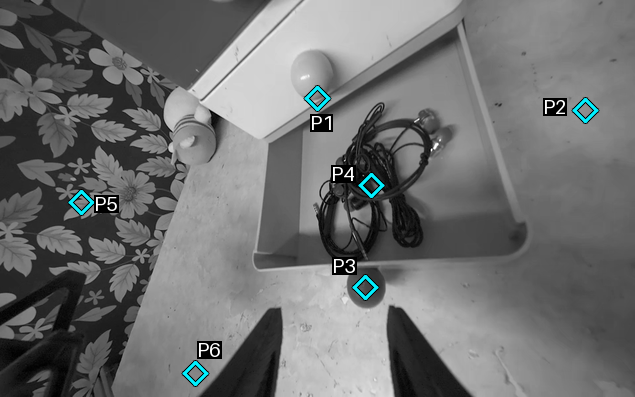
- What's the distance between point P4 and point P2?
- 15.1 cm.
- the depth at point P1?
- 15.4 cm.
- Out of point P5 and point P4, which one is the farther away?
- Point P5.
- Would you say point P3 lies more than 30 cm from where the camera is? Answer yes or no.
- No.
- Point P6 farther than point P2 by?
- 15.1 cm.
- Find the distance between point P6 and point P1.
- 36.2 cm.
